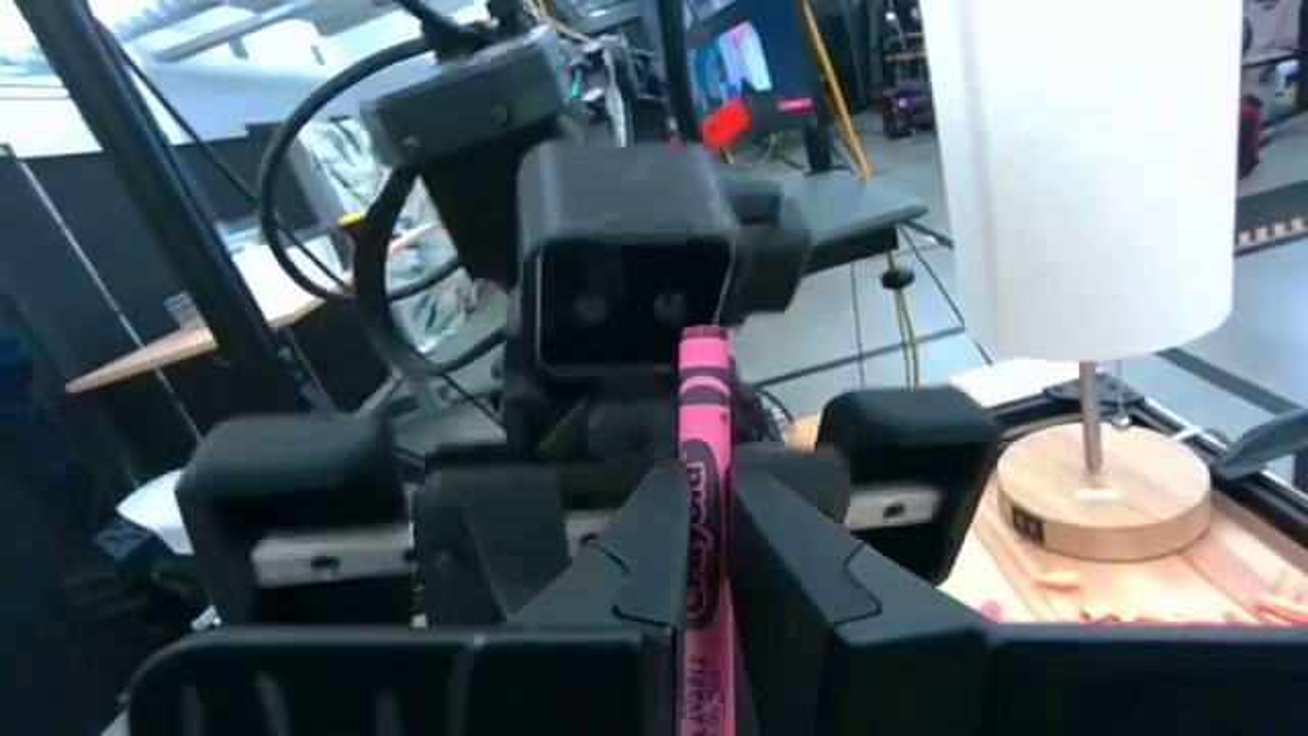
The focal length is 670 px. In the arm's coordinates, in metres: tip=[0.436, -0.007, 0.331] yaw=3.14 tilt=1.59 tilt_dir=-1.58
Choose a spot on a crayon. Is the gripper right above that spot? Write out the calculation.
Crayon: at (704, 418)
Where the gripper would land: (711, 485)
Gap right in the image ≈ 0.002 m
Gap up in the image ≈ -0.003 m
Image right, in the arm's axes = (cos(yaw), sin(yaw)) = (cos(3.14), sin(3.14)) = (-1.000, 0.002)
Image up, in the arm's axes = (-sin(yaw), cos(yaw)) = (-0.002, -1.000)
Move = gap right × image right + gap up × image up = 0.002 × (-1.000, 0.002) + (-0.003) × (-0.002, -1.000) = (-0.002, 0.003) m
New position = tip + move = (0.436, -0.007) + (-0.002, 0.003) = (0.434, -0.004) m
Distance to move = √((-0.002)² + 0.003²) = 0.004 m
Lined up (within 0.02 m)? 0.004 < 0.02, so yes
